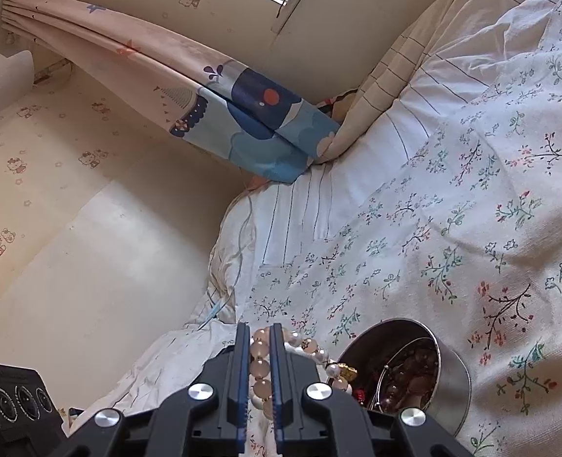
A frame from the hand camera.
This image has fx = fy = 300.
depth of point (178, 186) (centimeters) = 118
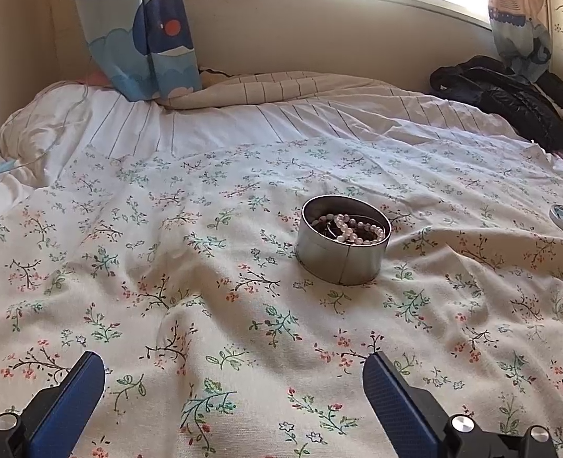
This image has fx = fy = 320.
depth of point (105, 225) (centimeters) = 35
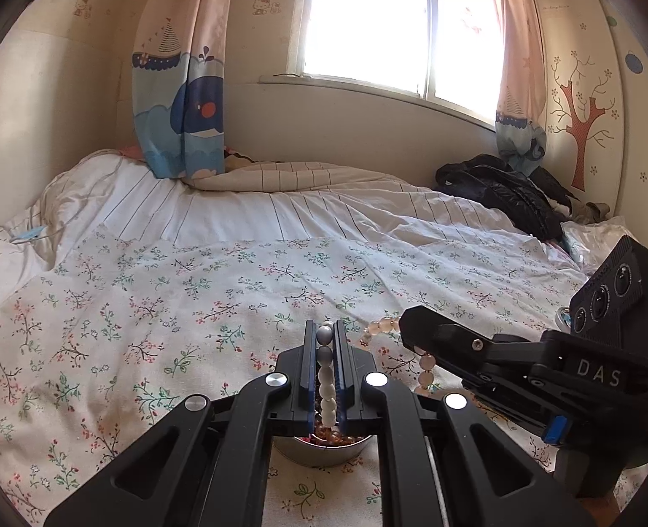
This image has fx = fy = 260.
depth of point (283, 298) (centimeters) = 35
